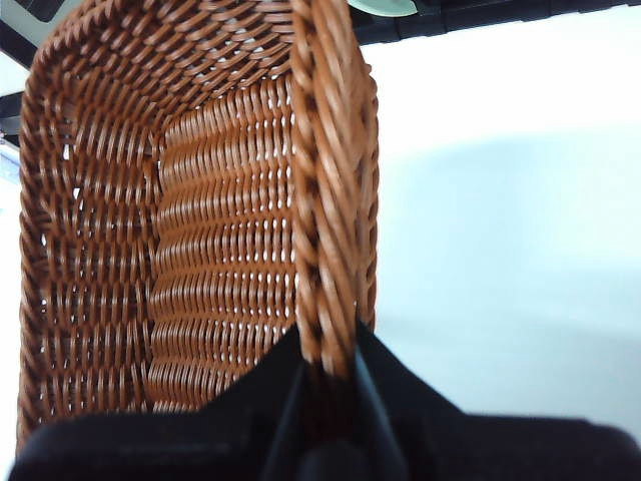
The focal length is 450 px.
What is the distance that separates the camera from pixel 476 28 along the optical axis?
0.434m

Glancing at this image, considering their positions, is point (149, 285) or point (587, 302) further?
point (587, 302)

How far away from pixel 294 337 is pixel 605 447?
7.2 cm

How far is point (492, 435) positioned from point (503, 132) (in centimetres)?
34.9

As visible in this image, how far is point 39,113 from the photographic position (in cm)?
22.7

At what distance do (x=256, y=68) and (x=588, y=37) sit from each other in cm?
29.9

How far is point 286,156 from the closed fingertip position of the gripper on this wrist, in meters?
0.097

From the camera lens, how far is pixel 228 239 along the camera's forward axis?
21.8cm

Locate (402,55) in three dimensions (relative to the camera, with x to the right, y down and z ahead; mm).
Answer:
(76, -190, 469)

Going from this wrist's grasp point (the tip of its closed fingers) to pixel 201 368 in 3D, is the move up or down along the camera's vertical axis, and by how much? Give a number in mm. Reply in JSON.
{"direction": "down", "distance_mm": 36}

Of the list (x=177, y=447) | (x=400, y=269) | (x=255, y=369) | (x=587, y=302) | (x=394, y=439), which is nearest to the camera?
(x=177, y=447)

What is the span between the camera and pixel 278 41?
0.199 metres

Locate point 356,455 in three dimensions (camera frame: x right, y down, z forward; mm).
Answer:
(5, 40, 85)

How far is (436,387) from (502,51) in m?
0.297

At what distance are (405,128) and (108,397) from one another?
0.319 metres

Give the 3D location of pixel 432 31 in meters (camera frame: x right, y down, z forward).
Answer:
(0.104, -0.209, 0.457)

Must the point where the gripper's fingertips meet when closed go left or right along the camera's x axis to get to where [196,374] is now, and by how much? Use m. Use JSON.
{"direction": "left", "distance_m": 0.063}

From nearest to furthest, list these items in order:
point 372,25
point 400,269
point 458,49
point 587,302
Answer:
point 587,302 → point 400,269 → point 458,49 → point 372,25

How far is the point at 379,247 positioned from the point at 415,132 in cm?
11.6

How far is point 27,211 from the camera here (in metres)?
0.220

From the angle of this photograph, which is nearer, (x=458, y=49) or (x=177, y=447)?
(x=177, y=447)

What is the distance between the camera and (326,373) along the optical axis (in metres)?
0.105

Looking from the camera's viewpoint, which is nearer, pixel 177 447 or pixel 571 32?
pixel 177 447

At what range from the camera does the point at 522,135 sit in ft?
1.166

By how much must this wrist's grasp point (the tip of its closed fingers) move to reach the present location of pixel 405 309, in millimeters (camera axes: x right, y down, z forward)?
(57, 26, 203)

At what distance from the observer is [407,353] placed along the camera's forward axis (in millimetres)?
323

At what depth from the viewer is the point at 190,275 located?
232mm
